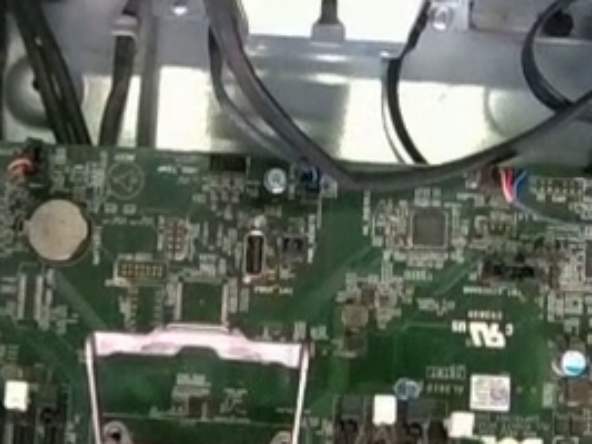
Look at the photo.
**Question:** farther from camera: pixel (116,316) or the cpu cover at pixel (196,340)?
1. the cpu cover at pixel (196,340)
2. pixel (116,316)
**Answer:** 2. pixel (116,316)

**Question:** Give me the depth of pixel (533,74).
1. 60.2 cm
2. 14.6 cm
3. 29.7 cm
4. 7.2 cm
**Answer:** 3. 29.7 cm

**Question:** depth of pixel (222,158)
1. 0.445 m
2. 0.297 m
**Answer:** 2. 0.297 m

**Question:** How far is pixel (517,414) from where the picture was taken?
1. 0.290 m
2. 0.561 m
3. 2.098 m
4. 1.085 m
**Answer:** 1. 0.290 m

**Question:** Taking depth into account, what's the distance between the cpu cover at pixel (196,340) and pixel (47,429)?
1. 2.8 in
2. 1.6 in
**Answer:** 1. 2.8 in

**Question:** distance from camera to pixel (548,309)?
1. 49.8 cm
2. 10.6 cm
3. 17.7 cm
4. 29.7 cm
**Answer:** 4. 29.7 cm

